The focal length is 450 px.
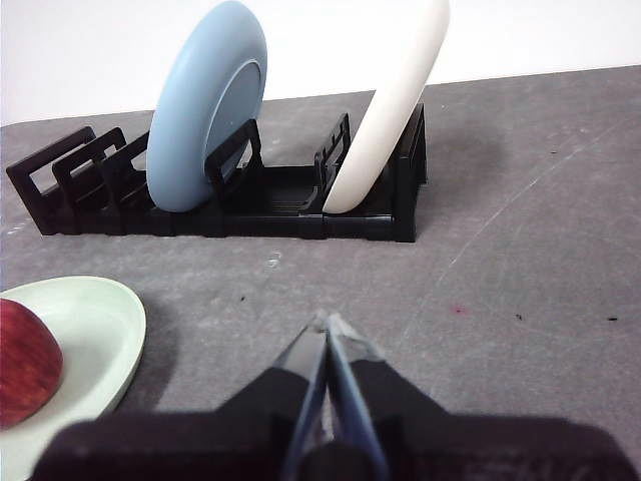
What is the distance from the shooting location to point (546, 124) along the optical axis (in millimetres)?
524

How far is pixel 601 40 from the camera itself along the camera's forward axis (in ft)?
2.113

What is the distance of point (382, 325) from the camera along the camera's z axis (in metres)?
0.301

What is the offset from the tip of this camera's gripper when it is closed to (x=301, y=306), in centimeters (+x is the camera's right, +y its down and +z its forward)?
(-1.9, 2.3, 19.6)

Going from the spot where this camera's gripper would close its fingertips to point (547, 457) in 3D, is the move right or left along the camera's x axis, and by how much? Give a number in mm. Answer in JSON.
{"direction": "right", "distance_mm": 26}

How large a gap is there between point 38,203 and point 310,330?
470mm

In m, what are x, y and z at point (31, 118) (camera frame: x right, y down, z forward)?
(-0.603, -0.244, 0.919)

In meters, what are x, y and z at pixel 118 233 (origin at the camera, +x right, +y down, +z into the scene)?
(-0.214, -0.005, 0.463)

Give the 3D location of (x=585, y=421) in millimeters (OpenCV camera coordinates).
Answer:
(127, 90, 224)

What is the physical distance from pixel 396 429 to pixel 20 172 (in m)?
0.514

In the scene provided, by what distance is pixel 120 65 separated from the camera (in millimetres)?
818

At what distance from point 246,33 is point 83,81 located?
63.2cm

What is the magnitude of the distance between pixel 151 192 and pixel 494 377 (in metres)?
0.296

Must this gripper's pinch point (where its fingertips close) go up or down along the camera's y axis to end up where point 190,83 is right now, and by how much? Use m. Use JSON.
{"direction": "up", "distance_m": 0.139}

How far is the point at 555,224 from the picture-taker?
36.2 centimetres

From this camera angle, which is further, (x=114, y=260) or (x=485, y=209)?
(x=114, y=260)

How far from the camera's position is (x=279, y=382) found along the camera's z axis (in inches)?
3.52

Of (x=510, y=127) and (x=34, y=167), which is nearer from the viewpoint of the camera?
(x=34, y=167)

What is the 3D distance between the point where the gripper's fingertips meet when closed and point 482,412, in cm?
14.6

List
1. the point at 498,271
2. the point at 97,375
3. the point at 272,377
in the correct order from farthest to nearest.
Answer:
the point at 498,271, the point at 97,375, the point at 272,377

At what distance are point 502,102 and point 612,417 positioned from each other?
0.477 metres

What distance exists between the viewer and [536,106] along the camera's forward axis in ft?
1.881

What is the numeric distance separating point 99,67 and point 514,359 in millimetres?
861

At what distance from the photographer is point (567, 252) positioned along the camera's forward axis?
0.331 m

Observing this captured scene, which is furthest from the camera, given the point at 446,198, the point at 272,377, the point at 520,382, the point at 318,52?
the point at 318,52

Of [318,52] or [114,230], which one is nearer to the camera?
[114,230]

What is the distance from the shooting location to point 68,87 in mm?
863
